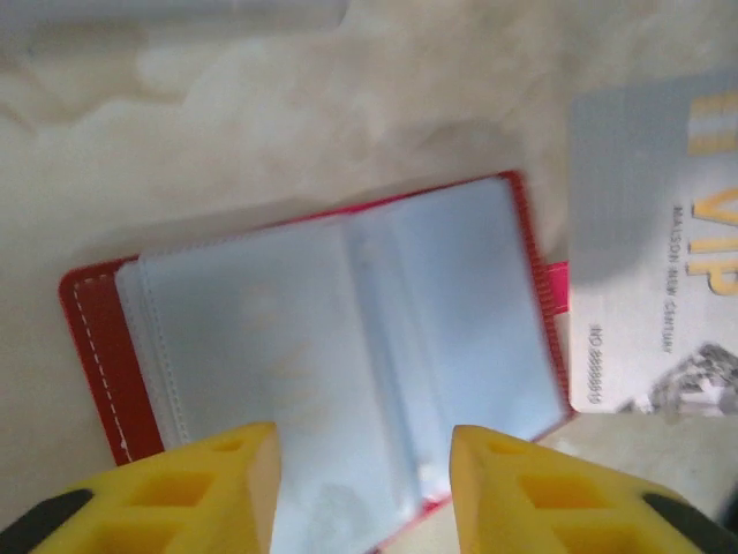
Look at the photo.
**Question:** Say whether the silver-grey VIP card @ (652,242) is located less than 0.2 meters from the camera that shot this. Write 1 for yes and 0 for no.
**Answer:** 1

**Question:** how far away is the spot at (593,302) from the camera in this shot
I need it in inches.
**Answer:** 4.6 inches.

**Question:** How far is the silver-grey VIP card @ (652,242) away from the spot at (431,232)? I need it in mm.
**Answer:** 64 millimeters.

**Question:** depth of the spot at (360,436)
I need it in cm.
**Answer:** 13.1 centimeters.

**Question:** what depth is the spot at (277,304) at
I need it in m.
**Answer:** 0.120 meters.

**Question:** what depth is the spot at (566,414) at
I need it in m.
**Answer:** 0.182 meters.

